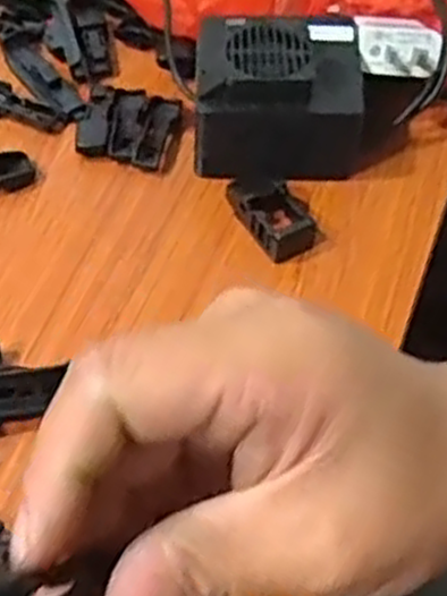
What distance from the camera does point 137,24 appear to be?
49.1 cm

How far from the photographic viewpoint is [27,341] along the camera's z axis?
37.7cm

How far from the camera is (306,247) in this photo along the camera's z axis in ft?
1.355

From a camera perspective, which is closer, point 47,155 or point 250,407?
point 250,407

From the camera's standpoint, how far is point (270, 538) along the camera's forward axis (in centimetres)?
17.1

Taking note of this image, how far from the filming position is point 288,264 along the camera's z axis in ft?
1.347

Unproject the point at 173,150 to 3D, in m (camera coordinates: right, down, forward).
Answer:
(-0.026, -0.076, 0.455)

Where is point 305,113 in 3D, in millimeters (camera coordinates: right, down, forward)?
(36, -83, 409)

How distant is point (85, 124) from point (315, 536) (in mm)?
313

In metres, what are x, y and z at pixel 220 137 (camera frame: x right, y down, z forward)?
(-0.002, -0.076, 0.421)

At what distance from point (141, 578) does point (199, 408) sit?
35 millimetres

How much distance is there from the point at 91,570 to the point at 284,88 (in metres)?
0.274

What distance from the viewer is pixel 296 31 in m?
0.418

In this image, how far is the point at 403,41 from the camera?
1.421 ft

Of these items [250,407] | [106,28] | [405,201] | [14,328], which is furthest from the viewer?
[106,28]

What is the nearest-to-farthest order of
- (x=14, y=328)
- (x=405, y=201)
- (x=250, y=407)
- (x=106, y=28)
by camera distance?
(x=250, y=407)
(x=14, y=328)
(x=405, y=201)
(x=106, y=28)

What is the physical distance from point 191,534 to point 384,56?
0.321 metres

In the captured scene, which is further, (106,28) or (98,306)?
(106,28)

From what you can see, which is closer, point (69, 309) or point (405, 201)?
point (69, 309)

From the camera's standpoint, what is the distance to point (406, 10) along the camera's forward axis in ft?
1.545

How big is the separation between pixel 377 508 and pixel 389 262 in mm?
249

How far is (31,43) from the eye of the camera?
1.616 feet

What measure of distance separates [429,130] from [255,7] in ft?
0.359
